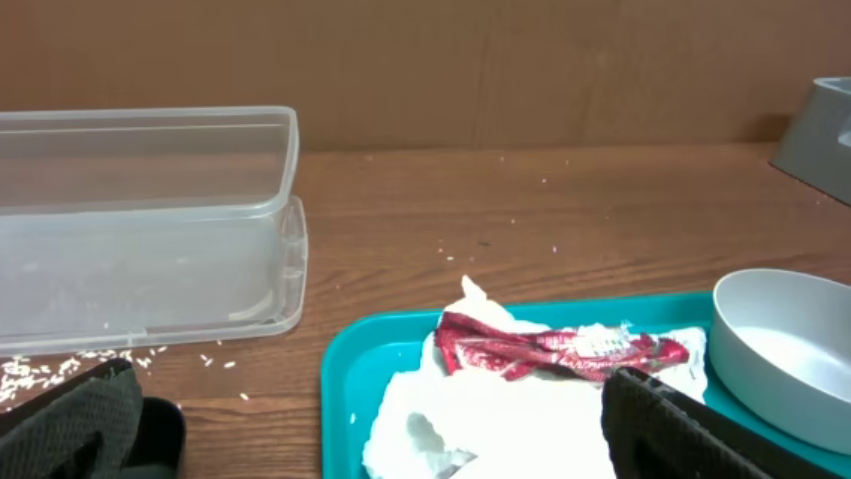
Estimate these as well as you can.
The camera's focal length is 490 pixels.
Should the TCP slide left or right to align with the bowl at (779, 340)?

right

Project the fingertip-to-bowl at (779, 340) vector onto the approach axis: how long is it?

18.5 centimeters

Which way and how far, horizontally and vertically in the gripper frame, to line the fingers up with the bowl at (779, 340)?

27.5 centimeters right, then 14.8 centimeters down

